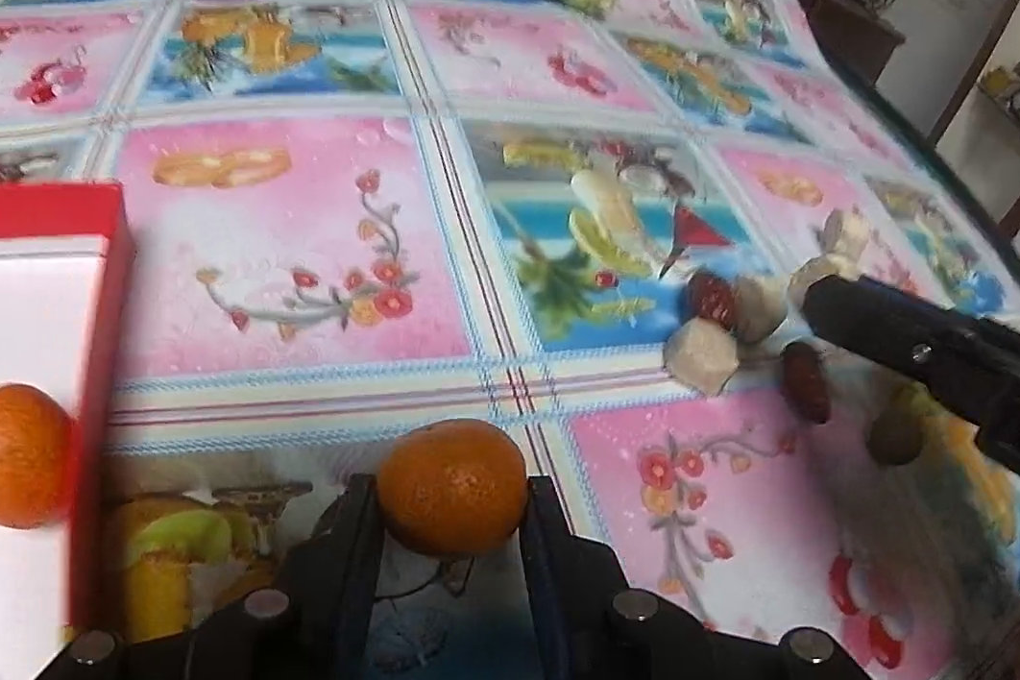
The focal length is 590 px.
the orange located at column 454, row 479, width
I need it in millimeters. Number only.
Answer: 28
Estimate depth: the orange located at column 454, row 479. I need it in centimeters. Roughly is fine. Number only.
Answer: 10
